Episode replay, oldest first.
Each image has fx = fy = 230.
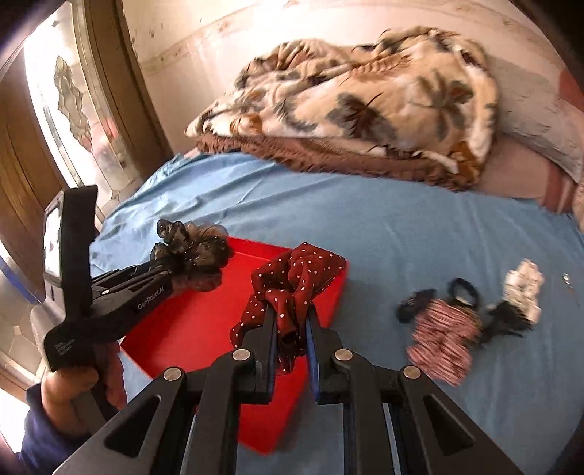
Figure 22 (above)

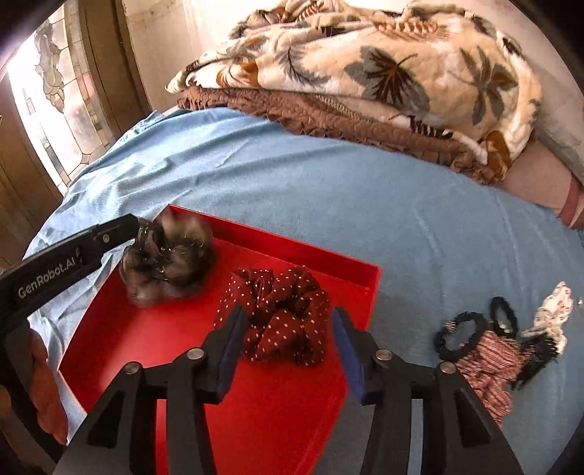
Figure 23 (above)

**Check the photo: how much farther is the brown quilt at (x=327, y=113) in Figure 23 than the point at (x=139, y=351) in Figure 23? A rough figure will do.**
186 mm

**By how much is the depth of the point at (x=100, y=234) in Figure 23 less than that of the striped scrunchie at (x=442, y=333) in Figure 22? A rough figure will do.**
85 mm

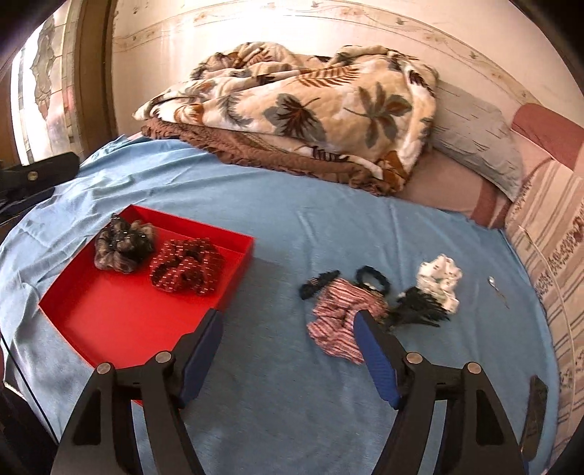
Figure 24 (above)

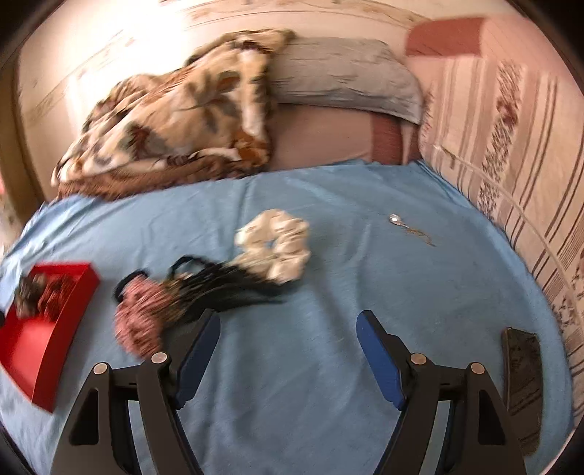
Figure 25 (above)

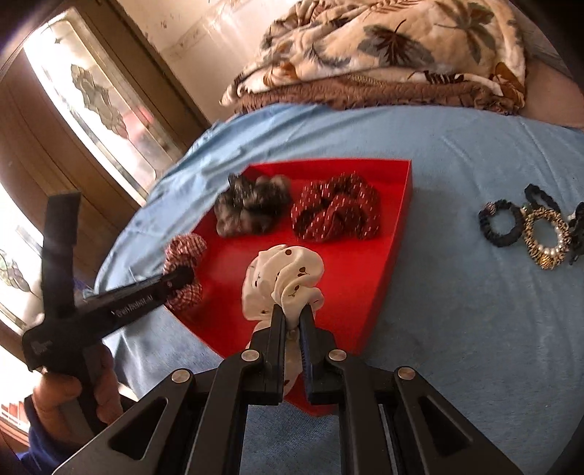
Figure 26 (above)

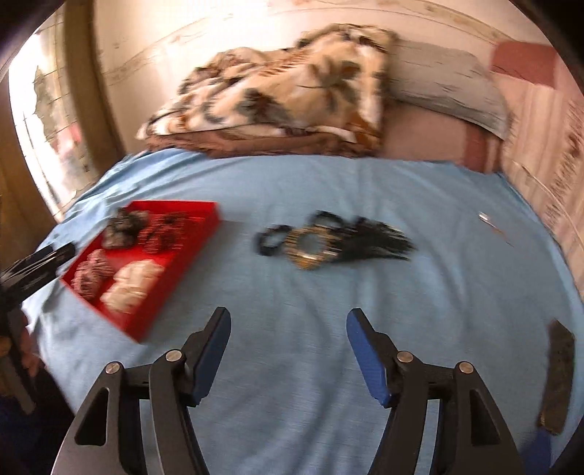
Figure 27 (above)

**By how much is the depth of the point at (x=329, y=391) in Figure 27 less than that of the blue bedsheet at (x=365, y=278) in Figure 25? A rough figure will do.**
82 mm

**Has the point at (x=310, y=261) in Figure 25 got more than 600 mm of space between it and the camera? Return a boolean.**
false

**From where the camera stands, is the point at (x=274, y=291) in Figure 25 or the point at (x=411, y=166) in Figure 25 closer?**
the point at (x=274, y=291) in Figure 25

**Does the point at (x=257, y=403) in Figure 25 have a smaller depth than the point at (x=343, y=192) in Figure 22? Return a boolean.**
true

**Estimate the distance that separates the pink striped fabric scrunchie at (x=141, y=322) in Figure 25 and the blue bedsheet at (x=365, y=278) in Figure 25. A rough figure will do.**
244 mm

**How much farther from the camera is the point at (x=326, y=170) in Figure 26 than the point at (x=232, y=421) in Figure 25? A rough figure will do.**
122 mm

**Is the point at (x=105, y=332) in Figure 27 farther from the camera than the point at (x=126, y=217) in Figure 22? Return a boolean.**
false

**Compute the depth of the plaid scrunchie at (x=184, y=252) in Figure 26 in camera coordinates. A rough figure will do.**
209 mm

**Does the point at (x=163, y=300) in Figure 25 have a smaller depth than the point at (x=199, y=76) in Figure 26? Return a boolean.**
true

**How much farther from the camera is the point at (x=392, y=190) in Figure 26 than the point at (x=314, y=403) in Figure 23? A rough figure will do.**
80 mm

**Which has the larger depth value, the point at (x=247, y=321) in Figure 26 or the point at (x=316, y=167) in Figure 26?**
the point at (x=316, y=167) in Figure 26

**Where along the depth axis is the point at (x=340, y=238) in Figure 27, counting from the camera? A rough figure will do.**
259 mm

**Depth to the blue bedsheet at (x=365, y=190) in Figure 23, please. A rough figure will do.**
279 mm

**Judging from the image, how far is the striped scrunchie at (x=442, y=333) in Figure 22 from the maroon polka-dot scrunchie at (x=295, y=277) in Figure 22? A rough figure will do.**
187 mm

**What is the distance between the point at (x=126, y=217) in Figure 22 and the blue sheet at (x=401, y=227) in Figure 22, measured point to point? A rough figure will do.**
703 mm

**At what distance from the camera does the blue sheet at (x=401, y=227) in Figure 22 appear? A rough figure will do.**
339 mm

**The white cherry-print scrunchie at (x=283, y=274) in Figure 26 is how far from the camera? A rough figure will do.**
118 mm

